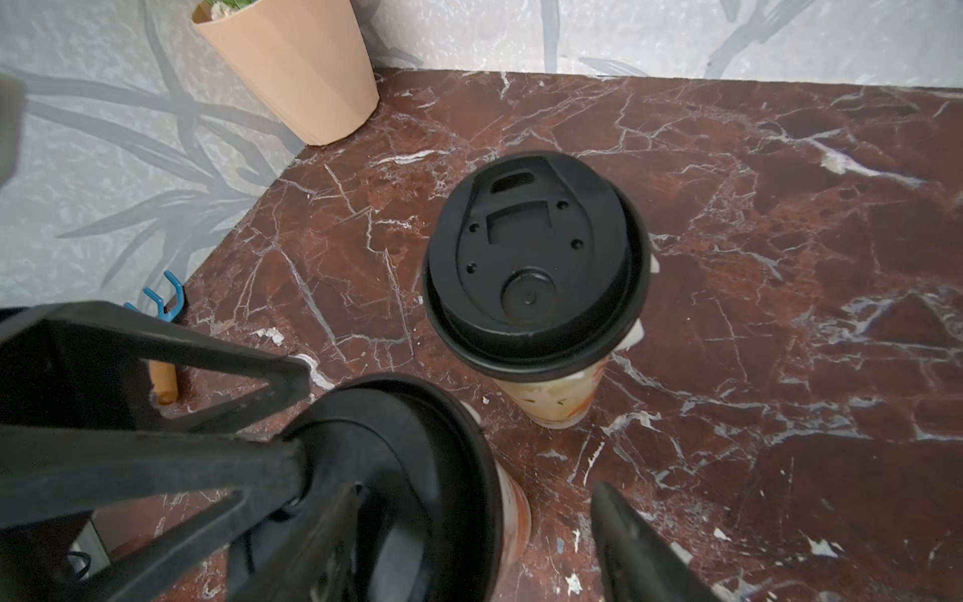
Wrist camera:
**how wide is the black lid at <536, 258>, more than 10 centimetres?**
Nope.

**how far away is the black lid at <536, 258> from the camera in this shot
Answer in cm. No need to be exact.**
12 centimetres.

